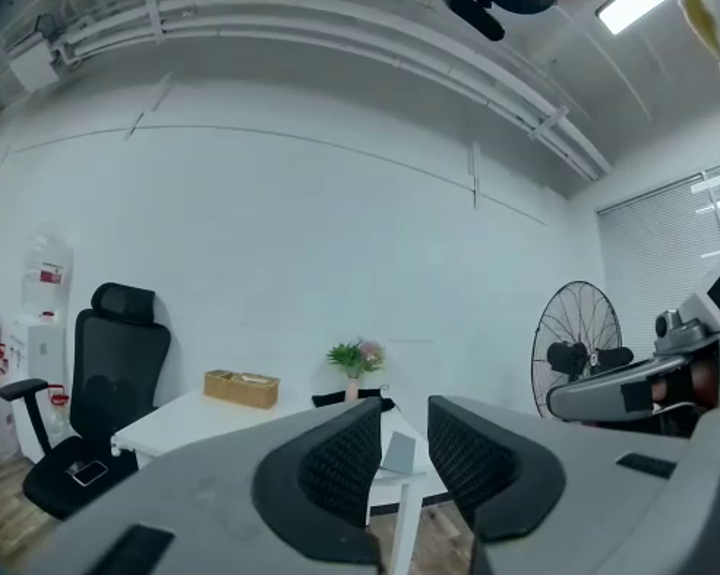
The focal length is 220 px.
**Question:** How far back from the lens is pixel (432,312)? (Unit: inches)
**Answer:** 45.7 inches

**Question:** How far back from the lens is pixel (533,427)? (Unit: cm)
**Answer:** 5.1 centimeters

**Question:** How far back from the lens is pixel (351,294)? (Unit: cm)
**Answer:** 109.9 centimeters

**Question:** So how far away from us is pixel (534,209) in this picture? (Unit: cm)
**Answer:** 146.4 centimeters

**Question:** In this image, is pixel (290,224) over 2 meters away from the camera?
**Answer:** no

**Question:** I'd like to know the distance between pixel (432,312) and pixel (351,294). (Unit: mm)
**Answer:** 452 millimeters

